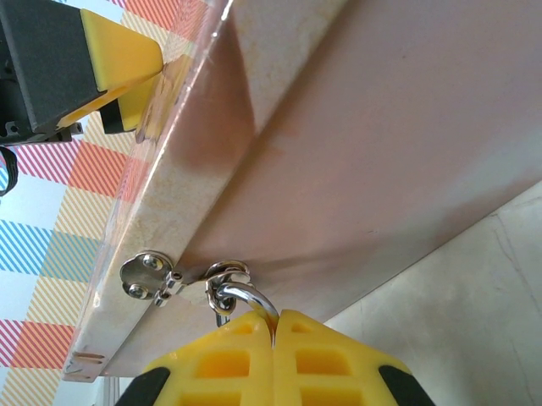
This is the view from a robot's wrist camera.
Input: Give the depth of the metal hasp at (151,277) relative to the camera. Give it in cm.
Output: The metal hasp at (151,277) sits 9 cm from the camera.
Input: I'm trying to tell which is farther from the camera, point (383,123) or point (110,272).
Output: Ranking point (383,123) and point (110,272) by depth, the farther comes out as point (110,272).
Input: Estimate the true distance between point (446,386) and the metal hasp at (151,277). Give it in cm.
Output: A straight line from point (446,386) to the metal hasp at (151,277) would be 8 cm long.
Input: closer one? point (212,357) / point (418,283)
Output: Comparing point (212,357) with point (418,283), the nearer to the camera is point (212,357).
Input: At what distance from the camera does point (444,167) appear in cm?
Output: Point (444,167) has a depth from the camera of 7 cm.
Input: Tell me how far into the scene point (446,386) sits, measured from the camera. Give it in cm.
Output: Point (446,386) appears at a camera distance of 9 cm.
